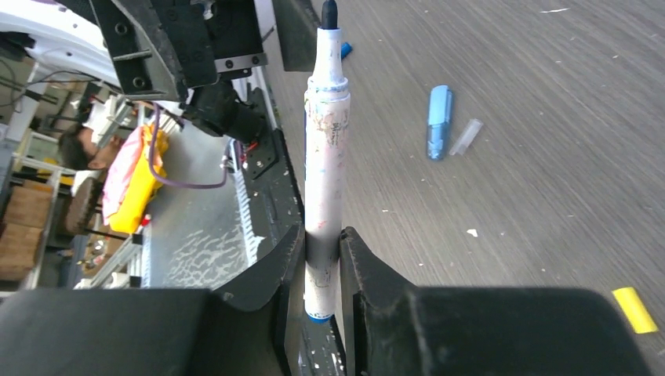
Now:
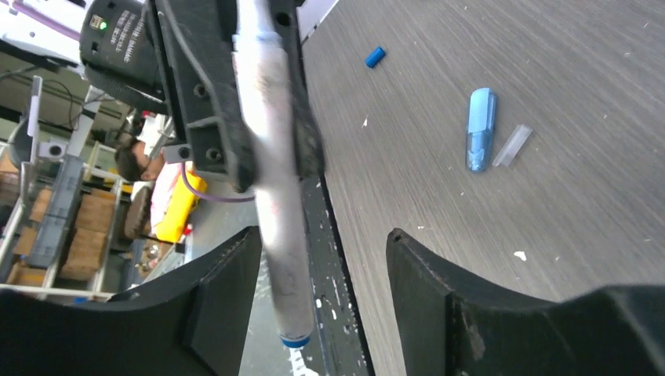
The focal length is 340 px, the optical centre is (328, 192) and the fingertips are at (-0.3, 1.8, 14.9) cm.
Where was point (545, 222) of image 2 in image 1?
[493, 203]
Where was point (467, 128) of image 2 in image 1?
[428, 121]
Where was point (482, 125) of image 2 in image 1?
[441, 118]
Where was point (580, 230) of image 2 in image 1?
[521, 209]
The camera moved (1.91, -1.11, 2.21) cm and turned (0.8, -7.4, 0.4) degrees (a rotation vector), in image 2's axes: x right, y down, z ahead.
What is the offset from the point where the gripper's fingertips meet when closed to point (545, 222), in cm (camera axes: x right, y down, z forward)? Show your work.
Same point in image 1: (493, 203)
Lens distortion: small
Without the rotation = (493, 203) rotated by (-0.8, 7.4, -0.4) degrees = (551, 207)
Shift in y = 207 − 222 = -15 px
Pixels from centre = 207 − 192 = 15 px
Depth = (focal length × move down − pixels from centre × move ahead) ÷ shift = (340 × (-1.11) − 15 × 2.21) ÷ (-15) = (-377.4 − 33.15) ÷ (-15) = -410.55 ÷ (-15) = 27.4 cm
Right of the camera ≈ 17.7 cm
Down from the camera ≈ 2.5 cm
Offset = (right, down, depth) − fingertips = (17.7, 2.5, 27.4) − (-0.3, 1.8, 14.9) = (18.0, 0.7, 12.5) cm
Would closing now pinch that exact spot? no
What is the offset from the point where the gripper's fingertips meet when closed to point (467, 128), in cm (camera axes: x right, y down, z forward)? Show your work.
Same point in image 1: (428, 121)
Lens distortion: small, but there's too little parallax to triangulate reliably
Depth by eye ≈ 35.0 cm
Right of the camera = (x − centre x) × depth ÷ focal length = (467 − 328) × 35.0 ÷ 340 = 14.3 cm
Down from the camera = (y − centre y) × depth ÷ focal length = (128 − 192) × 35.0 ÷ 340 = -6.6 cm
Offset = (right, down, depth) − fingertips = (14.3, -6.6, 35.0) − (-0.3, 1.8, 14.9) = (14.6, -8.4, 20.1) cm
Would closing now pinch that exact spot? no
